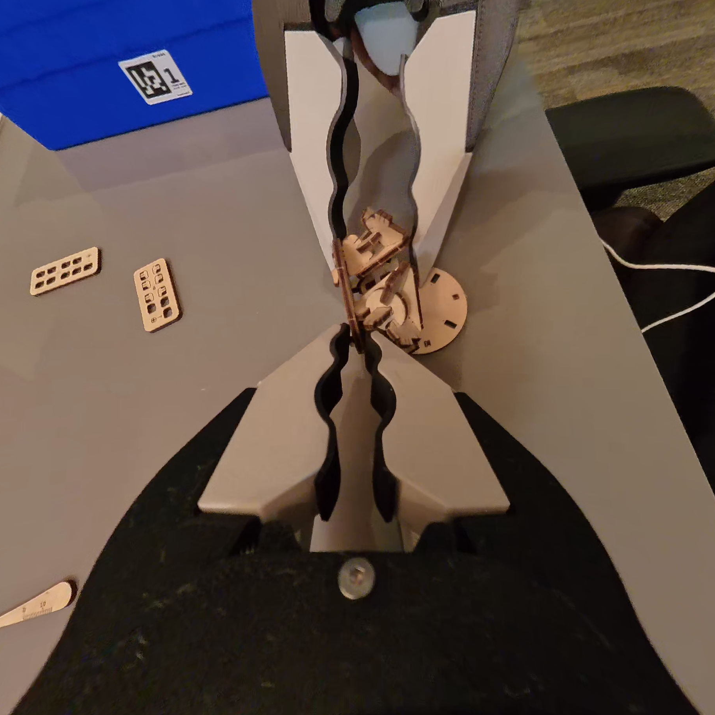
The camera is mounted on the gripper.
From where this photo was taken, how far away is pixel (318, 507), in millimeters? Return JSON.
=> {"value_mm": 70}
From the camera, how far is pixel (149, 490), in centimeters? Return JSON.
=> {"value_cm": 7.4}
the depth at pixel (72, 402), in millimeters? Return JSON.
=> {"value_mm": 200}
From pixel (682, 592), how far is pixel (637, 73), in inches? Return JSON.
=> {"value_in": 69.2}
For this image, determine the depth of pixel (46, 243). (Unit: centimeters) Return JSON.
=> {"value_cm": 25.7}
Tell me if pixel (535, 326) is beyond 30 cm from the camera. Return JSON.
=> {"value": false}
